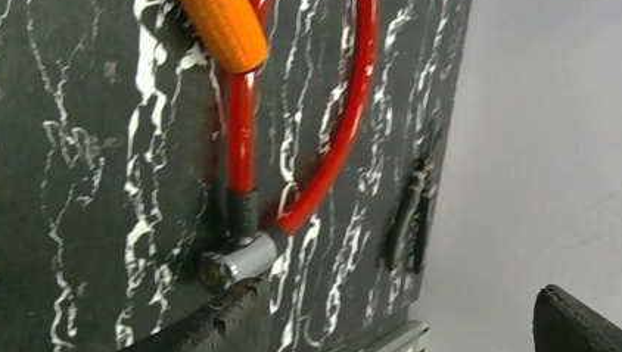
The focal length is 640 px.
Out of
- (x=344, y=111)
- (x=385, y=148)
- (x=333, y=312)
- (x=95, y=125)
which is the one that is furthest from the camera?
(x=385, y=148)

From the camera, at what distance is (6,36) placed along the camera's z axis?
0.227 meters

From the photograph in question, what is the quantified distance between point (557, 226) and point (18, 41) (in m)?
0.643

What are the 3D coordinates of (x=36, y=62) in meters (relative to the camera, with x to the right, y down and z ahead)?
(-0.093, -0.038, 0.238)

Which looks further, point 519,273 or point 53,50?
point 519,273

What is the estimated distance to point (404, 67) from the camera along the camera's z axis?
0.579m

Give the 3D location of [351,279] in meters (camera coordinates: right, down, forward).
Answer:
(0.036, 0.090, 0.549)

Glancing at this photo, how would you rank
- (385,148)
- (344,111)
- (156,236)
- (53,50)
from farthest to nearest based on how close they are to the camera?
(385,148) → (344,111) → (156,236) → (53,50)

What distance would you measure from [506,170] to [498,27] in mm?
176

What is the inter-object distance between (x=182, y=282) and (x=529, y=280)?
53.2 cm

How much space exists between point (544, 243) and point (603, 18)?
27.5 cm

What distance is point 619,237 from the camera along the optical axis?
0.699 m

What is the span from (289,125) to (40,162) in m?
0.183

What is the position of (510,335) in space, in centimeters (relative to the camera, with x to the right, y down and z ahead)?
(24.7, 19.7, 75.1)

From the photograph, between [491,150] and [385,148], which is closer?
[385,148]

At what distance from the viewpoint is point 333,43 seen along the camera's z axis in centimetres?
44.2

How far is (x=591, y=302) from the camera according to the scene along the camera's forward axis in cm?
71.0

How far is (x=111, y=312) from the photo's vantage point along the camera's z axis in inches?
11.44

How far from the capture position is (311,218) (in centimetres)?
45.8

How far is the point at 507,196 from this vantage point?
75.7cm

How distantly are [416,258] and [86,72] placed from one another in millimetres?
518

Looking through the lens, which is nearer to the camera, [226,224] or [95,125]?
[95,125]

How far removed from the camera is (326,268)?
1.627 feet
